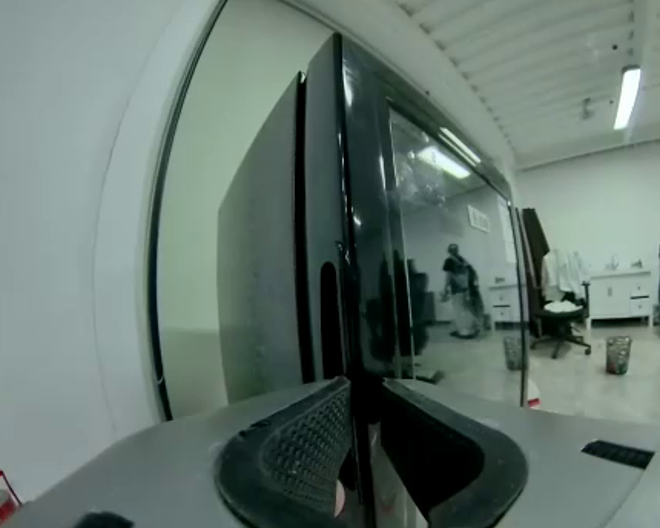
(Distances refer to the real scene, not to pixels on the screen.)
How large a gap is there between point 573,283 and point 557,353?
82.6 cm

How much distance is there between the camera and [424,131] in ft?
0.501

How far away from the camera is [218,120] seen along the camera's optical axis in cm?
77.0

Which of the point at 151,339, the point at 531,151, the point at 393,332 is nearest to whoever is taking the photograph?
the point at 393,332

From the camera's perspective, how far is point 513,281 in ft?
0.783

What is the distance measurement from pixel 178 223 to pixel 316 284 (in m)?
0.736

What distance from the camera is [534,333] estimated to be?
7.321ft

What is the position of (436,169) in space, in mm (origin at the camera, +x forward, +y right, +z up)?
(156, 79, 72)

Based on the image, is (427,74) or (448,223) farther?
(427,74)

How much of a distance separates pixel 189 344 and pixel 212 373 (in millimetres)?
116

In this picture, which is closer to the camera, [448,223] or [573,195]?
[448,223]

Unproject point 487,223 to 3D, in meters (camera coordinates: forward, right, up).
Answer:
(0.205, 0.161, 0.043)

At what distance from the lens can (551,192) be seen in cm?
265.5

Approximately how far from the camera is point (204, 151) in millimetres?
737

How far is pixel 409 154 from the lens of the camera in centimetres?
14.2

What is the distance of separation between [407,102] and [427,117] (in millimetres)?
22

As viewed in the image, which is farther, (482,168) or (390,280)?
(482,168)

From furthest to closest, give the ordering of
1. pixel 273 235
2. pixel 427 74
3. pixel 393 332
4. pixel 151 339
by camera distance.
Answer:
pixel 427 74
pixel 151 339
pixel 273 235
pixel 393 332

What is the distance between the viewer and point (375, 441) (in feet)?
0.323

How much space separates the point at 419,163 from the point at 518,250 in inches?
9.27

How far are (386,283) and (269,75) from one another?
4.042 feet

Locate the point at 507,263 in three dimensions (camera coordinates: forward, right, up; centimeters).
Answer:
(23.1, 21.2, 0.1)

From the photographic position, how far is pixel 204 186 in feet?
2.392
